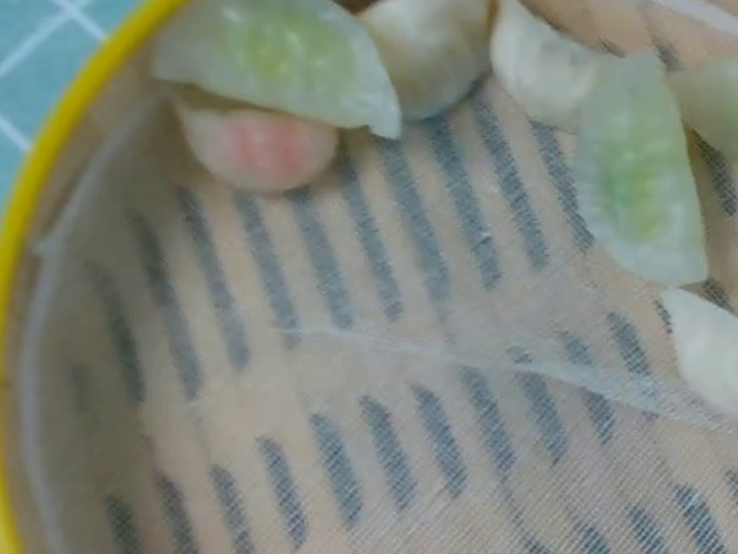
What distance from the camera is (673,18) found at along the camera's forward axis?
342mm

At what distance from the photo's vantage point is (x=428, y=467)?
0.319 m

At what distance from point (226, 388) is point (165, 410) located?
0.63 inches

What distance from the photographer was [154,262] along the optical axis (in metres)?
0.339

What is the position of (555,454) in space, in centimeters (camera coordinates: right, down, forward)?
(4.7, 4.6, 31.7)

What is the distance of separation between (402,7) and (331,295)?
0.252ft

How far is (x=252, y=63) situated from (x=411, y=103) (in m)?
0.044

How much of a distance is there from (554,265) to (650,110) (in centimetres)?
4.8

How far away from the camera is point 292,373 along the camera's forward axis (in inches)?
12.92

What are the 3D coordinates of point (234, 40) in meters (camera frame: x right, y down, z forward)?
(-0.032, -0.058, 0.318)

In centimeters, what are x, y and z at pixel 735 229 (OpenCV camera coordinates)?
(9.7, -1.3, 32.6)

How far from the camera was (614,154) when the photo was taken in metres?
0.316

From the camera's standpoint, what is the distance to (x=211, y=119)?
32.7cm

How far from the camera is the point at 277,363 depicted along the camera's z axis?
0.329 m

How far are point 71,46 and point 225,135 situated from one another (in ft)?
0.202

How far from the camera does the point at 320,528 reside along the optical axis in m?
0.317

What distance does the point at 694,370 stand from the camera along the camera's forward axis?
0.308 metres

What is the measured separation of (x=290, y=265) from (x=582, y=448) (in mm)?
90
